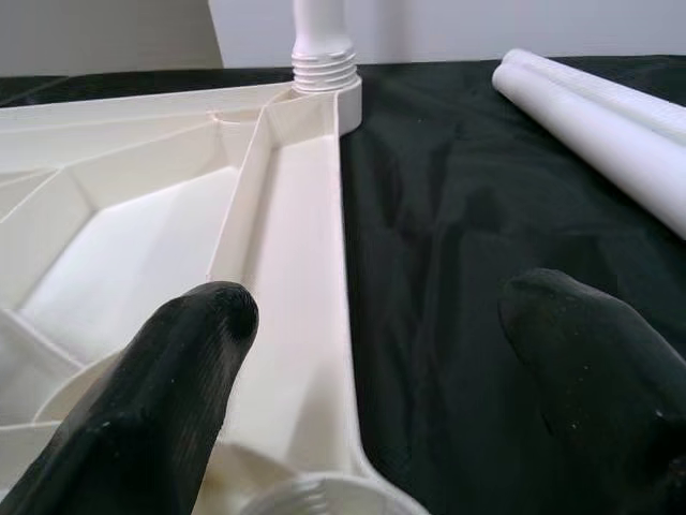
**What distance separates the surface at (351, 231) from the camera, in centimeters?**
about 21.8 centimeters

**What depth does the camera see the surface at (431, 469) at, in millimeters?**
about 117 millimeters

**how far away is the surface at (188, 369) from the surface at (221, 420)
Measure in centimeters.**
about 2.0 centimeters

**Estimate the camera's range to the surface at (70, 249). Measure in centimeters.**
about 23.3 centimeters

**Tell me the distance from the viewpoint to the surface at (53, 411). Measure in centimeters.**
about 11.5 centimeters

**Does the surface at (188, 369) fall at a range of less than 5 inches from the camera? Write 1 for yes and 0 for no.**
1

